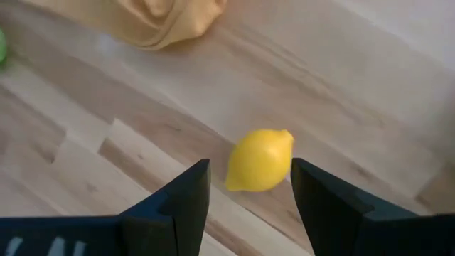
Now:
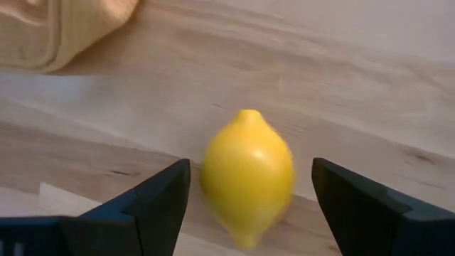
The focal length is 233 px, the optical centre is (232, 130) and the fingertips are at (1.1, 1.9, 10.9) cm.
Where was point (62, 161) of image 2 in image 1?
[134, 108]
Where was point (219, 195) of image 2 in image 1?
[236, 167]
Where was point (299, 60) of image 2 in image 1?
[306, 89]
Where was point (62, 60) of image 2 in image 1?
[159, 47]
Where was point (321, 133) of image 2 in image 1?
[306, 141]
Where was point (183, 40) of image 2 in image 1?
[234, 53]
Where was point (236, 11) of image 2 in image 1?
[274, 45]
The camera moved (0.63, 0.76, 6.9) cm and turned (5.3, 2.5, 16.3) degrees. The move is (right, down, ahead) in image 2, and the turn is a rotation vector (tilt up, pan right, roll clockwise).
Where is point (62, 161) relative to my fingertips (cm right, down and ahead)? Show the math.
Match in image 1: (134, 108)
Lens distortion: small
With the camera's turn undone = (134, 108) rotated by (-5.3, -2.5, -16.3) degrees = (123, 160)
Parallax in x = 123 - 62 = 61 px
Pixels from centre = 123 - 232 = -109 px
Depth = (focal length * move right - pixels from centre * move ahead) / parallax = (233 * 0.63 - (-109) * 6.9) / 61 = (146.79 - (-752.1)) / 61 = 898.89 / 61 = 14.7 cm
Right of the camera = (x - centre x) * depth / focal length = (62 - 232) * 14.7 / 233 = -10.7 cm
Down from the camera = (y - centre y) * depth / focal length = (161 - 130) * 14.7 / 233 = 2.0 cm
Offset = (right, down, depth) - fingertips = (-10.7, 2.0, 14.7) - (1.1, 1.9, 10.9) = (-11.8, 0.1, 3.8) cm
If I closed now, would that point be between the fingertips? no
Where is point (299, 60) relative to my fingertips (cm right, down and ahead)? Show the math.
Match in image 1: (306, 89)
Lens distortion: small
With the camera's turn undone = (306, 89) rotated by (-5.3, -2.5, -16.3) degrees = (283, 94)
Parallax in y = 94 - 60 = 34 px
Pixels from centre = 94 - 130 = -36 px
Depth = (focal length * move down - pixels from centre * move ahead) / parallax = (233 * 0.76 - (-36) * 6.9) / 34 = (177.08 - (-248.4)) / 34 = 425.48 / 34 = 12.5 cm
Right of the camera = (x - centre x) * depth / focal length = (299 - 232) * 12.5 / 233 = 3.6 cm
Down from the camera = (y - centre y) * depth / focal length = (60 - 130) * 12.5 / 233 = -3.8 cm
Offset = (right, down, depth) - fingertips = (3.6, -3.8, 12.5) - (1.1, 1.9, 10.9) = (2.5, -5.7, 1.6) cm
If I closed now, would that point be between the fingertips? no
